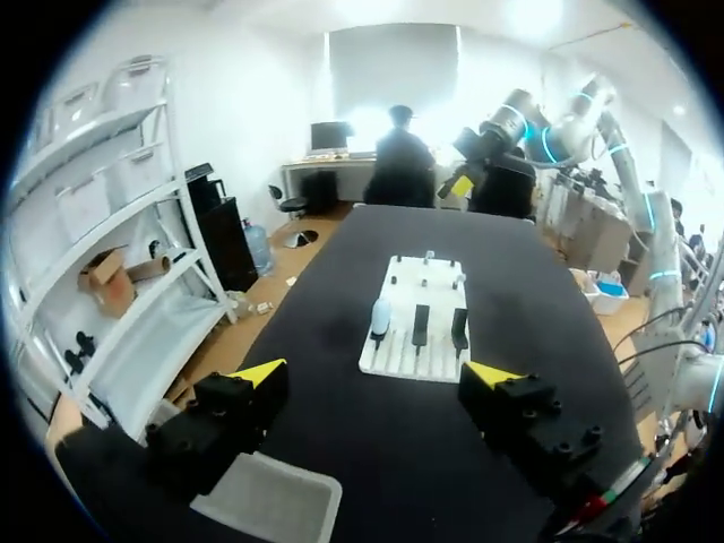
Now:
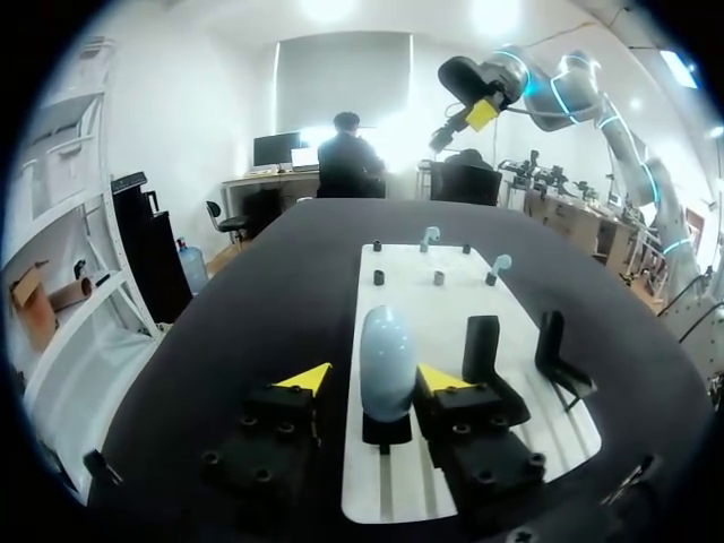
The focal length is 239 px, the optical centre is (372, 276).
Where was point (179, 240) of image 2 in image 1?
[244, 220]
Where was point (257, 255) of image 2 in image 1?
[329, 257]
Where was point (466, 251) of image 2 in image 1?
[452, 265]
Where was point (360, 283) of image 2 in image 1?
[384, 282]
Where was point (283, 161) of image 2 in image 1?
[339, 146]
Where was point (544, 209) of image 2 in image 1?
[580, 210]
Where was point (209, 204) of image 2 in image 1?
[272, 188]
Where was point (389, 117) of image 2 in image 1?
[439, 107]
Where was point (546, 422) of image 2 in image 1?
[443, 357]
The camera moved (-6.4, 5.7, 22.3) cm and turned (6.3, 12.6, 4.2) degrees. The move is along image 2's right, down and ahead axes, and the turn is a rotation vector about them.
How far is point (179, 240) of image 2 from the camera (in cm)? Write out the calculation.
Same point in image 1: (244, 220)
Lens distortion: too large to triangulate
Depth: about 118.8 cm
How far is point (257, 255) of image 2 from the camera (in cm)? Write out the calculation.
Same point in image 1: (329, 257)
Lens distortion: too large to triangulate
Depth: about 30.8 cm
